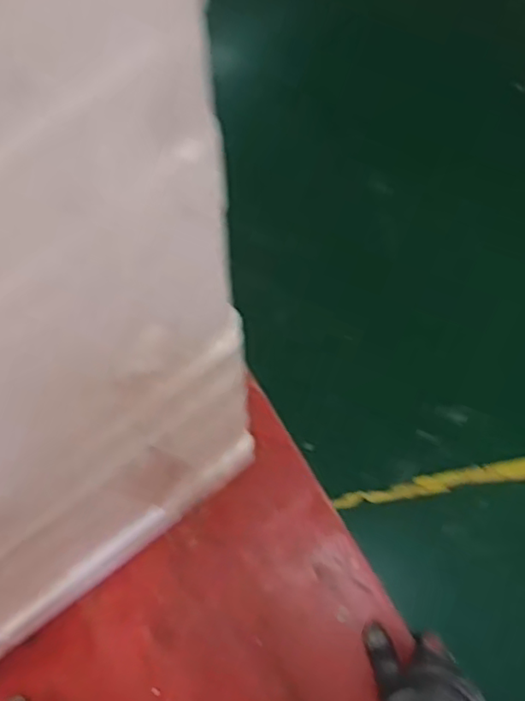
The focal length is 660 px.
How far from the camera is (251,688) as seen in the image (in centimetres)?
58.5

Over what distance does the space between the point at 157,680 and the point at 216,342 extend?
36.9cm

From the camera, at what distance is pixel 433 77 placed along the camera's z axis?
2698 mm

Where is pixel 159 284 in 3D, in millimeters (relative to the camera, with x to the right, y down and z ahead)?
(-51, -31, 328)

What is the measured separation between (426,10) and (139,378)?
8.748ft

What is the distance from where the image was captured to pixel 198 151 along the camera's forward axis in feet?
0.929

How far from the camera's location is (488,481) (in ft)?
4.550

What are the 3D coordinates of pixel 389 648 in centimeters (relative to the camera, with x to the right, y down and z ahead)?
(11.9, 27.7, 58.5)

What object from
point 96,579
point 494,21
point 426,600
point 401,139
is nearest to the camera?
point 96,579

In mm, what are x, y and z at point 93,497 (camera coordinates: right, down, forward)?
(-121, 106, 456)

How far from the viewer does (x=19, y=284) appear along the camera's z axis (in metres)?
0.253

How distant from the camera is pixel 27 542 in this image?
0.438 m

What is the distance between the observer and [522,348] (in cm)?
165.7

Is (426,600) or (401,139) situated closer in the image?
(426,600)

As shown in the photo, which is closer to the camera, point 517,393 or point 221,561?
point 221,561

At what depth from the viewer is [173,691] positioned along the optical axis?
1.922 ft

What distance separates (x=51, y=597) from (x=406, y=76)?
263.8 centimetres

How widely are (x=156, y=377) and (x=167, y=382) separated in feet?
0.054

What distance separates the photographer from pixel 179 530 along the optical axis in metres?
0.654

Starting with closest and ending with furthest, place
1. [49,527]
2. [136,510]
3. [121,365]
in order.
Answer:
[121,365], [49,527], [136,510]

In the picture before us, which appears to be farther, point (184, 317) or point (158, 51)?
point (184, 317)

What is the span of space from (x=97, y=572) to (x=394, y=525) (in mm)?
922

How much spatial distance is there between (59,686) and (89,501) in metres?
0.253
